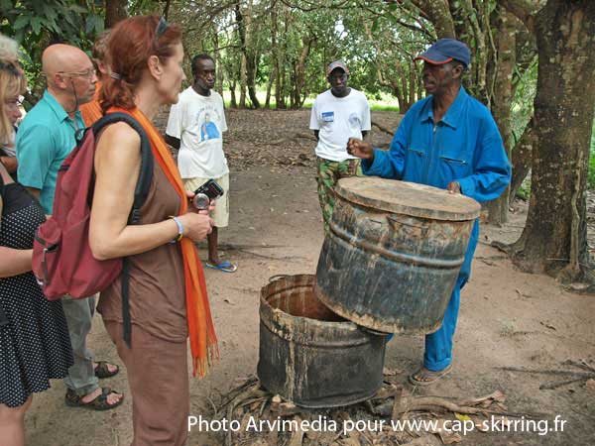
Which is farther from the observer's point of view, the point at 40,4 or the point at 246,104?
the point at 246,104

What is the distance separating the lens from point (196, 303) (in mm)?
2010

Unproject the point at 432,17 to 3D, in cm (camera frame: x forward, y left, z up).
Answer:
(649, -173, 263)

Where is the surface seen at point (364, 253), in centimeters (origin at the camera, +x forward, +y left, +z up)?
(245, -32, -15)

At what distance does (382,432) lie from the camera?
286cm

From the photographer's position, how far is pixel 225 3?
11.2 metres

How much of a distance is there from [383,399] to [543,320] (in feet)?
7.30

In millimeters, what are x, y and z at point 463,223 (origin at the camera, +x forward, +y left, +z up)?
(2441, -799, -2)

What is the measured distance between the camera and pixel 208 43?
22156 mm

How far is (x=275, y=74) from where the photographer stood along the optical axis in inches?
918

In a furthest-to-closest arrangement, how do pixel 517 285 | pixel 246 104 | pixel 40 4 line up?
pixel 246 104 > pixel 517 285 > pixel 40 4

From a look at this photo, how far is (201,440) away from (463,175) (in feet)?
7.30

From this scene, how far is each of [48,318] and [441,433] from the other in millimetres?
2215

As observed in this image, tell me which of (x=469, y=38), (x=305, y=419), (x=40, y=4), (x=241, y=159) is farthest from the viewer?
(x=241, y=159)

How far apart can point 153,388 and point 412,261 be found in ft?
4.17

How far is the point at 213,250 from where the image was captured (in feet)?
17.5

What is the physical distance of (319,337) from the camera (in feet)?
8.52

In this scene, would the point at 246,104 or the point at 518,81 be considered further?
the point at 246,104

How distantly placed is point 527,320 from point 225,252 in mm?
3262

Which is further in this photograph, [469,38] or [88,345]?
[469,38]

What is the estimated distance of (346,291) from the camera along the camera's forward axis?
8.39 ft

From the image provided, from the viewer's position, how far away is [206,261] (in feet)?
18.3

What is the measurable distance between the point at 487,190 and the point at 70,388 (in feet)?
9.20
